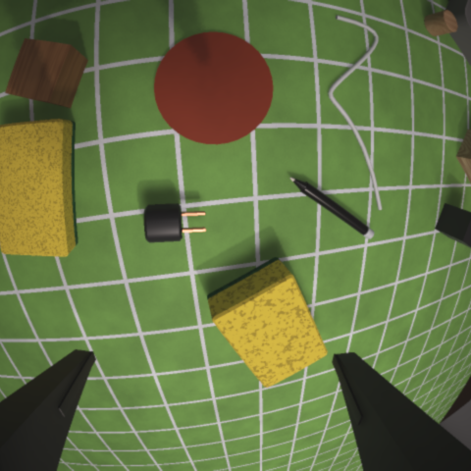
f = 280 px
<question>Is the plug at pixel (167, 223) to the gripper's left or to its right?</question>
<answer>Left.</answer>
<question>distance gripper fingertips→the sponge at pixel (267, 322)? Use cm.</question>
<answer>14cm.</answer>
<question>Which of the sponge at pixel (34, 186) and the block at pixel (460, 226) sits nearer to my fingertips?</question>
<answer>The sponge.</answer>
<question>Estimate the left/right move needed to align the gripper with the pen at pixel (334, 207). Use cm.</question>
<answer>10cm to the right.</answer>
<question>the cube at pixel (47, 72) less than 9.6cm from the end effector fingertips
(Y/N)</question>
<answer>N.</answer>
<question>What is the remaining forward travel for the fingers to reach the pen at pixel (334, 207)? Use cm.</question>
<answer>16cm.</answer>
<question>Is the tool tip left of the surface at (130, 434)? (Y/N)</question>
<answer>N.</answer>
<question>Does the end effector need a leftward or rightward shift to align with the surface at (27, 332)?</question>
<answer>Left.</answer>
